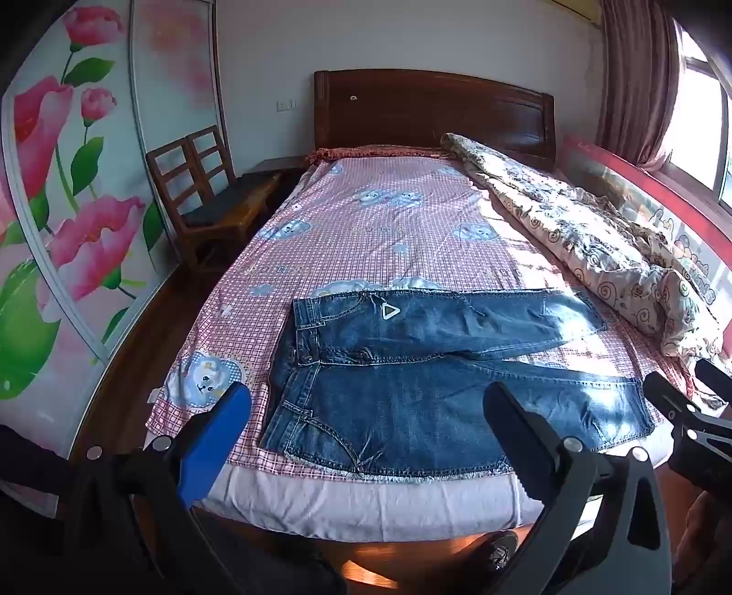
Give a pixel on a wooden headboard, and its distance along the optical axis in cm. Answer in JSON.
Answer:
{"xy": [435, 110], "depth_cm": 154.7}

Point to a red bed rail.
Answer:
(664, 192)

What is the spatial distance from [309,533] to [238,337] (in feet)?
1.334

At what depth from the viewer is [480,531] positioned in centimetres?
31.2

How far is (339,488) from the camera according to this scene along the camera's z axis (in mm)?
343

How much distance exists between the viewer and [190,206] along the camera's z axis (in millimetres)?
1259

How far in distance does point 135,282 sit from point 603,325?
1.934 m

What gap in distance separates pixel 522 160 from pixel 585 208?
2.544 ft

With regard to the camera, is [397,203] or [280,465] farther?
[397,203]

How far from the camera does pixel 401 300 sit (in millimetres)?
615

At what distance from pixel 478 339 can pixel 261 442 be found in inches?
16.78

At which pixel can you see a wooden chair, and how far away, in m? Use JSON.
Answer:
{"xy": [206, 192], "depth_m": 1.280}

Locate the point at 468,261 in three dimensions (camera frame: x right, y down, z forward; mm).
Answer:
(289, -129, 747)

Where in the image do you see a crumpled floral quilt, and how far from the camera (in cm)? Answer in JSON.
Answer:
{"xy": [595, 238], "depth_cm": 69.4}

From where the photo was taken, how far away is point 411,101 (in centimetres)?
152.3

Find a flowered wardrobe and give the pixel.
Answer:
[60, 206]

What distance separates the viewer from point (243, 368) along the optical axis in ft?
1.613

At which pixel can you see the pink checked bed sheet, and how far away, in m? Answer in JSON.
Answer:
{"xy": [366, 220], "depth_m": 0.933}

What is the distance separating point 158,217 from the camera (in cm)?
124.6

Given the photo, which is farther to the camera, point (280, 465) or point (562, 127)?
point (562, 127)

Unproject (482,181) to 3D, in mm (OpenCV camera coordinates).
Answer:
(556, -594, 1155)

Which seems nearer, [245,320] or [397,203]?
[245,320]

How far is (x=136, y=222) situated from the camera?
1072mm
